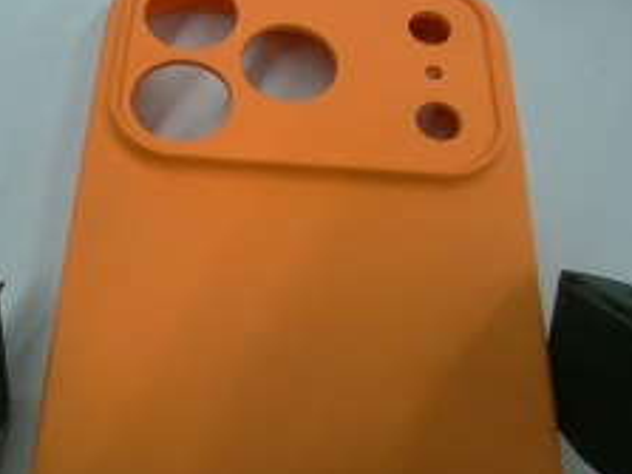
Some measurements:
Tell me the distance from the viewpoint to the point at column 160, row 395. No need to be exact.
Approximately 3 in.
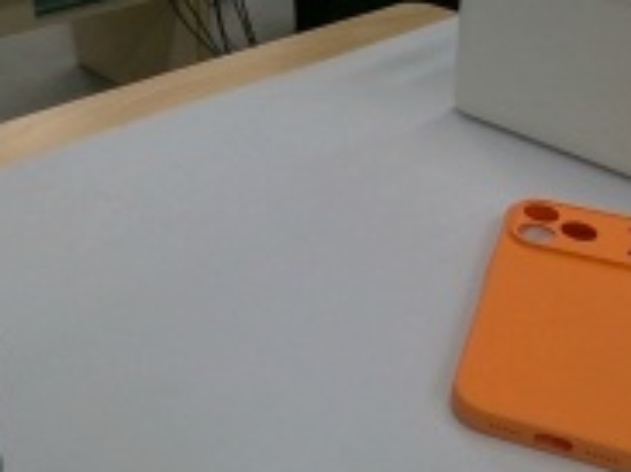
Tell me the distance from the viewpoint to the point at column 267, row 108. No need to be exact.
Approximately 19 in.
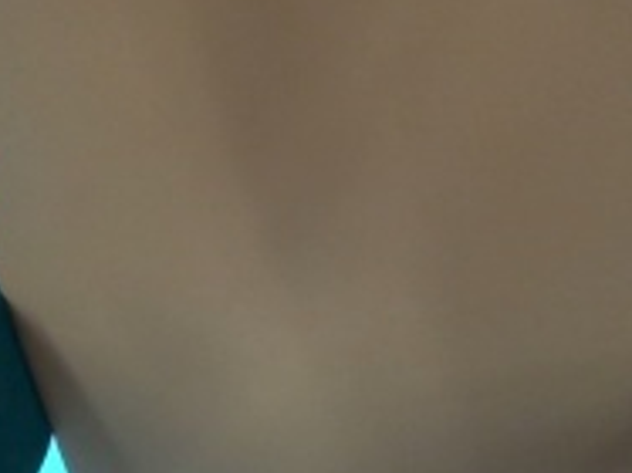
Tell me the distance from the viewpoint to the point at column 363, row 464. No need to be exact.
Approximately 3 in.
